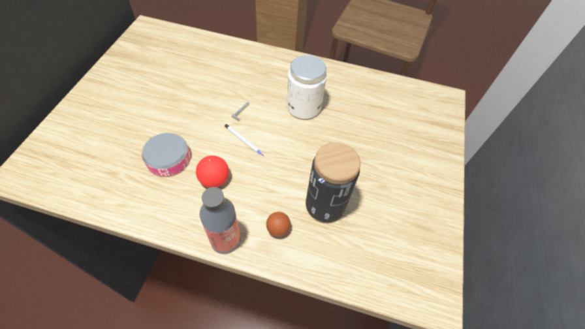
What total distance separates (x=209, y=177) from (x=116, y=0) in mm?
590

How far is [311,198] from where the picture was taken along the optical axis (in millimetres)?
582

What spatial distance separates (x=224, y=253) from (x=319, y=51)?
199.7 cm

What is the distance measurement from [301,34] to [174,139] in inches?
63.77

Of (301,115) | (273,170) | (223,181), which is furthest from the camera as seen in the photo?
(301,115)

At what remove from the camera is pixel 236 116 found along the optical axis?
743 millimetres

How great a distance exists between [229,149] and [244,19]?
81.08 inches

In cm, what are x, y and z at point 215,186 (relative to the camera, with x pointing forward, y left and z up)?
(62.8, 13.9, -4.0)

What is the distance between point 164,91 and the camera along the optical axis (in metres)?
0.782

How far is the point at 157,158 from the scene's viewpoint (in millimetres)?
641

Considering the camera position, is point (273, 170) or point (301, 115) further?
point (301, 115)

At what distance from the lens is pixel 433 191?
673 millimetres

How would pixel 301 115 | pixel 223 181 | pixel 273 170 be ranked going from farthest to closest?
pixel 301 115
pixel 273 170
pixel 223 181

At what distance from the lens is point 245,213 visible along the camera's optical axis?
62.7 centimetres

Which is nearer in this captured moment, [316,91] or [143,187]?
[143,187]

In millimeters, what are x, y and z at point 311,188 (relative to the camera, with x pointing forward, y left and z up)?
(564, -30, -39)

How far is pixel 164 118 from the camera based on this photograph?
0.738m

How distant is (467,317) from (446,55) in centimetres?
203.1

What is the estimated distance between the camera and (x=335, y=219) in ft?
2.017

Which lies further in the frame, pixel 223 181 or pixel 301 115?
pixel 301 115

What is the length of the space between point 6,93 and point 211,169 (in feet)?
1.406

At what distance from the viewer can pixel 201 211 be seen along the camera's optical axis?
1.618 feet

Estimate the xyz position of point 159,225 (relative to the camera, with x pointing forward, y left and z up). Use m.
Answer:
(0.606, 0.233, -0.107)
